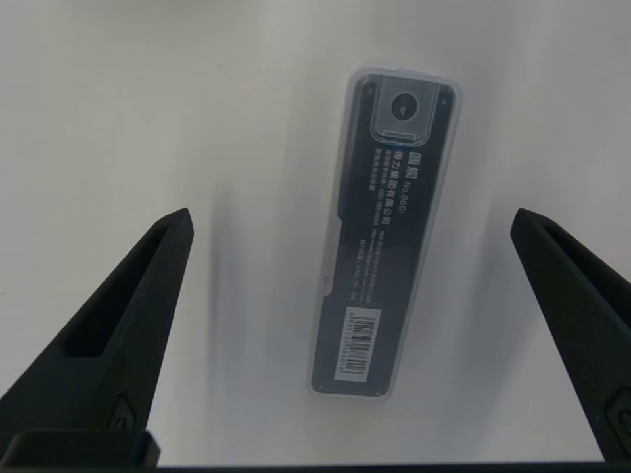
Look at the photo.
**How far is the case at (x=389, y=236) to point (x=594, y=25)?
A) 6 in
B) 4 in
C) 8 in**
B

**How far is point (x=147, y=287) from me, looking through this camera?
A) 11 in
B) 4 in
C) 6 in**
B

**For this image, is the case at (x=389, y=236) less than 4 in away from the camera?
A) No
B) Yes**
A

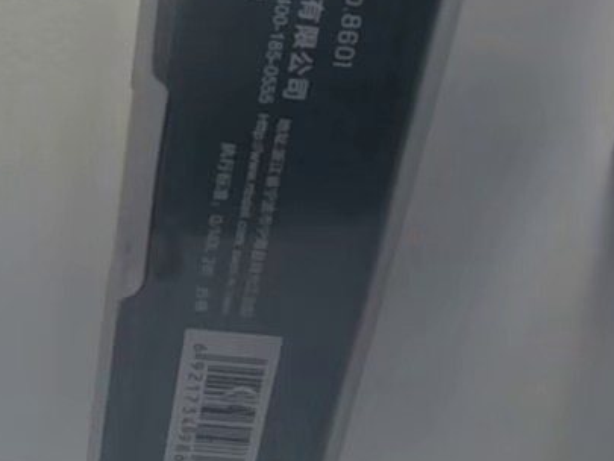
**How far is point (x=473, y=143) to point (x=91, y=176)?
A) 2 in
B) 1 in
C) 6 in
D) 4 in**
A

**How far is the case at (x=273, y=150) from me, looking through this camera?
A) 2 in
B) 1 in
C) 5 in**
C

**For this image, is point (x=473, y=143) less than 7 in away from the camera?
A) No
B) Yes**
B

